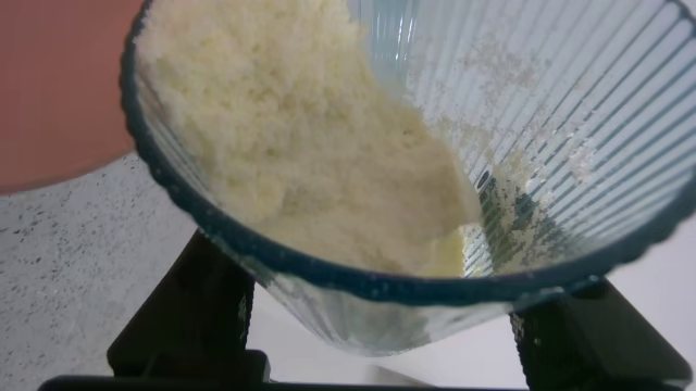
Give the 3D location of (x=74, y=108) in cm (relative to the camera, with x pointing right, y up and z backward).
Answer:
(-6.9, 2.3, -8.8)

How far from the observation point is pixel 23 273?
0.185 metres

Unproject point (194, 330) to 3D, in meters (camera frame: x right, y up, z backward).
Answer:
(-0.030, -0.026, -0.071)

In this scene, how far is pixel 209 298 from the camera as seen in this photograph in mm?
77

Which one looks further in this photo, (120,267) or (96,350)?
(96,350)

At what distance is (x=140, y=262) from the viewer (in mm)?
322

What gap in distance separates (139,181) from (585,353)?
0.275m

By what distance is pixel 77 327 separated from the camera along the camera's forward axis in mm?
267

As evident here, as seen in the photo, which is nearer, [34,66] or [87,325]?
[34,66]

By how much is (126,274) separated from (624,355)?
1.128 ft

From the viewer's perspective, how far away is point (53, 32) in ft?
0.313

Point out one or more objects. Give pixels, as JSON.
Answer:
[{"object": "ribbed translucent blue-green plastic cup", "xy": [436, 186]}]

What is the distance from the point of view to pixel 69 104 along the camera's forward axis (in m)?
0.088

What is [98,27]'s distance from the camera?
0.337ft

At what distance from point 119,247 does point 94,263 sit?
0.026m

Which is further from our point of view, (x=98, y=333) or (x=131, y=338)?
(x=98, y=333)

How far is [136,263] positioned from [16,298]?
0.127 metres

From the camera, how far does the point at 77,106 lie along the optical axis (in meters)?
0.089
